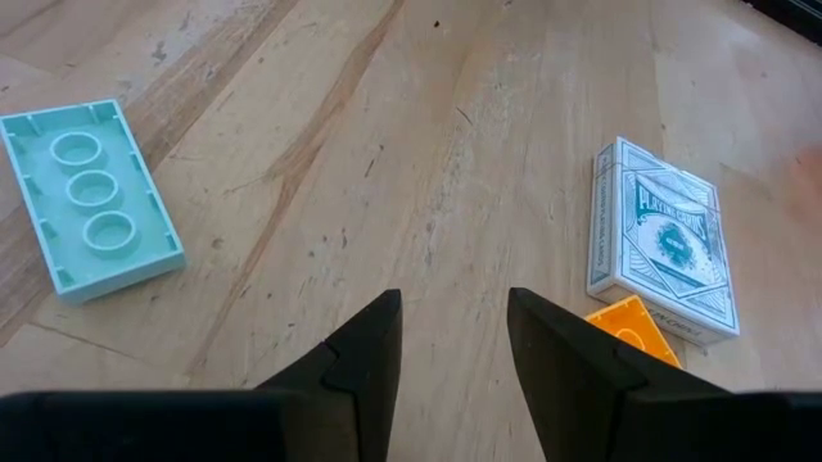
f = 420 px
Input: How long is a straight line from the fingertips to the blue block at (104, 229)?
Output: roughly 10.5 cm
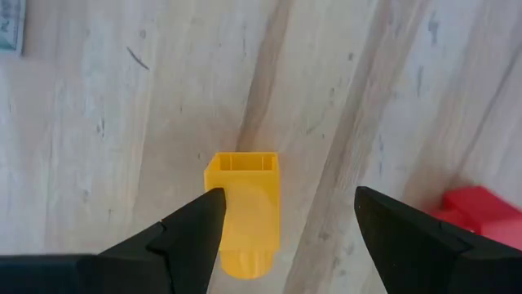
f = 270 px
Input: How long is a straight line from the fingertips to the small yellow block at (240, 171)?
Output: roughly 2.2 cm
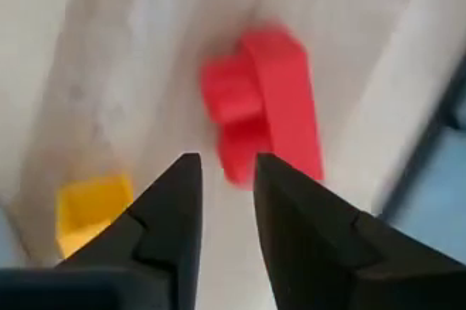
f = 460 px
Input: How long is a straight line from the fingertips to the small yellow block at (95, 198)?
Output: roughly 10.0 cm
